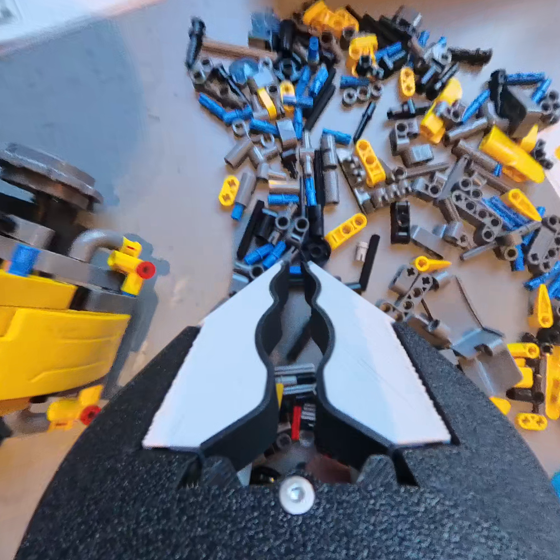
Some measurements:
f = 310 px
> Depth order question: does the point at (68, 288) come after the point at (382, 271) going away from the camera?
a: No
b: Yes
a
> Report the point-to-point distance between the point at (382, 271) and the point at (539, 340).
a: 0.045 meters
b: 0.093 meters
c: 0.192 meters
b
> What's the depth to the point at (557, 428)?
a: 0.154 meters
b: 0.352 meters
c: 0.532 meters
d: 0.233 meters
a
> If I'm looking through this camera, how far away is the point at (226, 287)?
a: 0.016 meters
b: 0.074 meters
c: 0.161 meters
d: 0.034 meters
c
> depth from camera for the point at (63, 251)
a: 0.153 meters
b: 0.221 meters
a
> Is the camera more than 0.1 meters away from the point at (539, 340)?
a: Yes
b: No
a
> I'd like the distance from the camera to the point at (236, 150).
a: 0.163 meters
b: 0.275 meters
a
